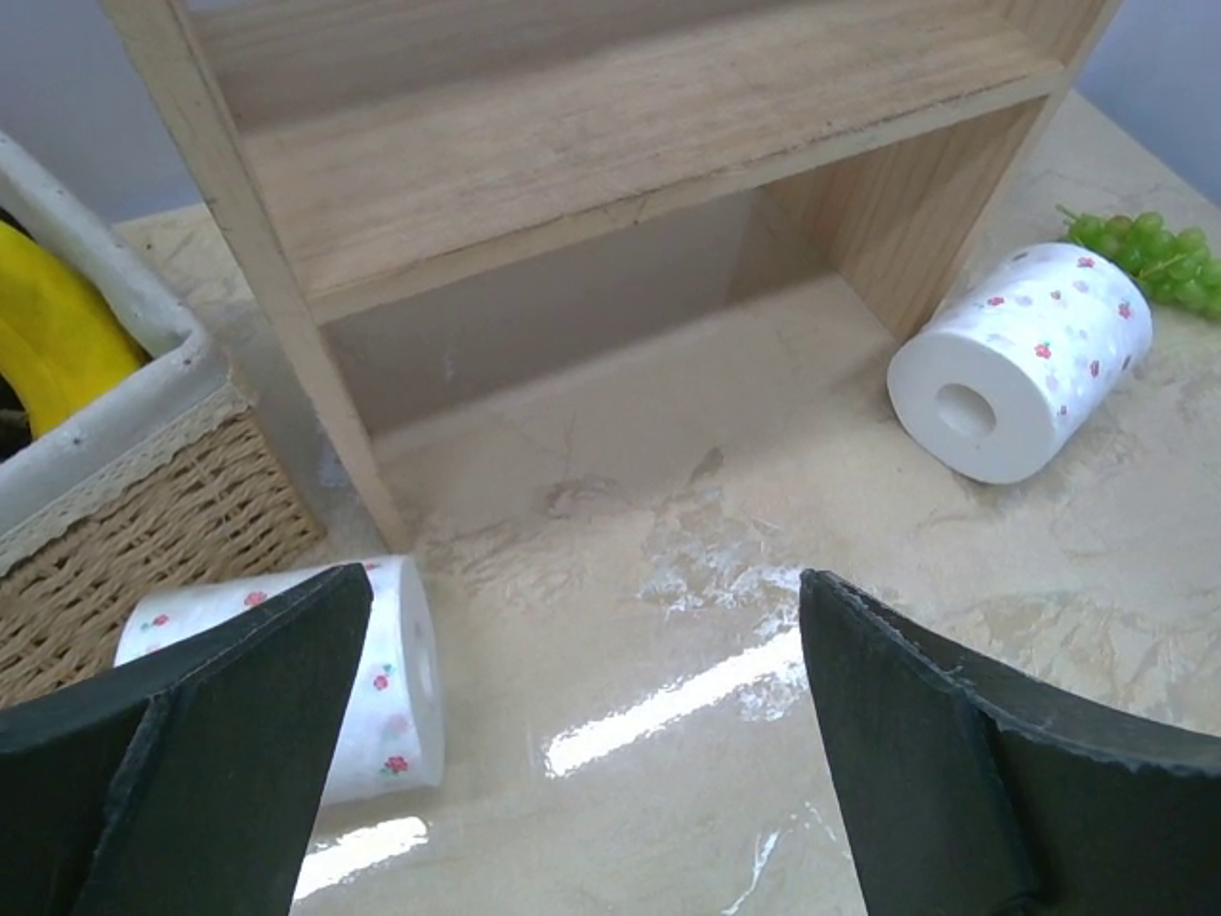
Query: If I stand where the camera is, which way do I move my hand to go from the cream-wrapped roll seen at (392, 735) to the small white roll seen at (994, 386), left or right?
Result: right
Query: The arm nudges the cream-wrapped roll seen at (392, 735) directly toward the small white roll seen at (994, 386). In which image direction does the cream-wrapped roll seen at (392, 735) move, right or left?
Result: right
